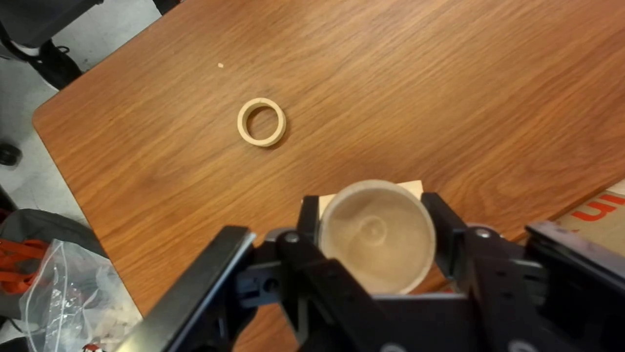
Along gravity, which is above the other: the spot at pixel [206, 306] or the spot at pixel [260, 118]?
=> the spot at pixel [206, 306]
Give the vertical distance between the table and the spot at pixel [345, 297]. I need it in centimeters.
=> 22.2 cm
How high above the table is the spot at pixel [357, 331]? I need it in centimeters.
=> 23.2 cm
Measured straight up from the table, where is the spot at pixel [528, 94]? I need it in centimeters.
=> 0.0 cm
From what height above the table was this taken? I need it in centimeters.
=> 30.6 cm
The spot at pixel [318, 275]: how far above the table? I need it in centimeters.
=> 21.3 cm
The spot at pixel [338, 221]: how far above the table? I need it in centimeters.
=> 14.0 cm
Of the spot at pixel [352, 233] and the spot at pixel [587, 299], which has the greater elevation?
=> the spot at pixel [587, 299]
